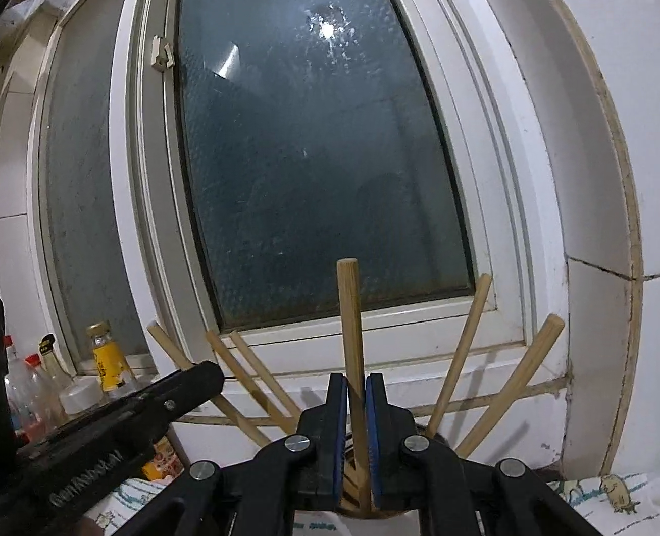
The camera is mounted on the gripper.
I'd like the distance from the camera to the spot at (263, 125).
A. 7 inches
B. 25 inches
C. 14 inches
C. 14 inches
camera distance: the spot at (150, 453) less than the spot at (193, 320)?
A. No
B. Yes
B. Yes
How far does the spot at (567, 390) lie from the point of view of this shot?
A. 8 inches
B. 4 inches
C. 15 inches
A. 8 inches
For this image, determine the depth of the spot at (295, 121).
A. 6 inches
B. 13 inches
B. 13 inches
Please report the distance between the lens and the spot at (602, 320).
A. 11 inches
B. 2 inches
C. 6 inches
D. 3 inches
C. 6 inches
